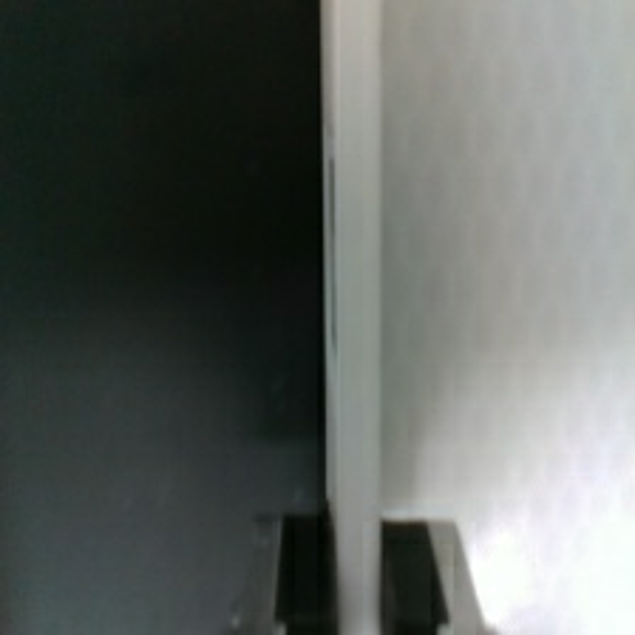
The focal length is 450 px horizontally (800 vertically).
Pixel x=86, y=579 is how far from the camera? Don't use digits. one hundred eighteen millimetres
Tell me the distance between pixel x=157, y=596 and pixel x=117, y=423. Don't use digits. twenty-eight millimetres
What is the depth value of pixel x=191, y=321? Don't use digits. one hundred ten millimetres
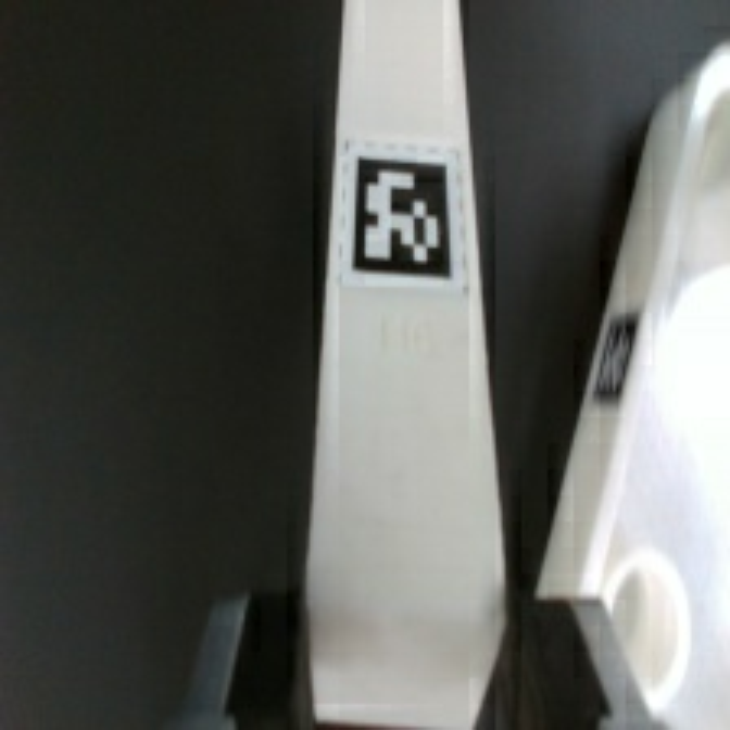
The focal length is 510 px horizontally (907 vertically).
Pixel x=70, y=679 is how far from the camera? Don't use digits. two hundred three millimetres
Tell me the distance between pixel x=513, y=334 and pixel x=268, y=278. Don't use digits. one hundred three millimetres
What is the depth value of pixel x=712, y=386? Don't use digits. two hundred seventeen millimetres
